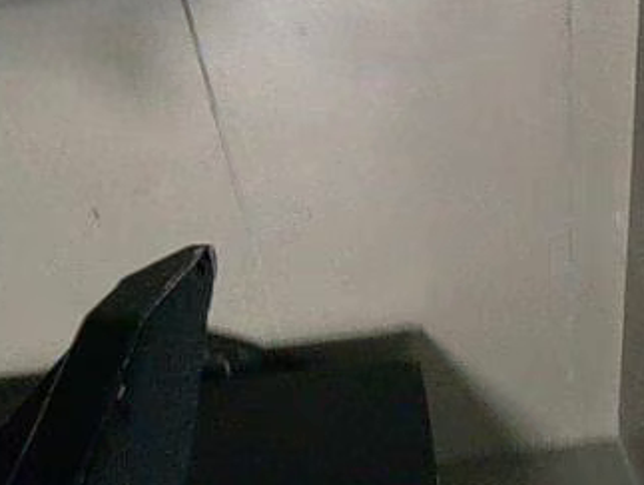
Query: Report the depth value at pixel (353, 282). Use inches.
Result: about 28.3 inches
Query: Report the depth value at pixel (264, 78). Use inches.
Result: about 24.4 inches
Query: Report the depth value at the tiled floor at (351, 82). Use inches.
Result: about 24.5 inches
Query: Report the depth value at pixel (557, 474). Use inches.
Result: about 32.6 inches
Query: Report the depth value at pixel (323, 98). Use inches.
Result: about 24.7 inches
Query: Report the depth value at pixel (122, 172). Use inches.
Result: about 26.1 inches
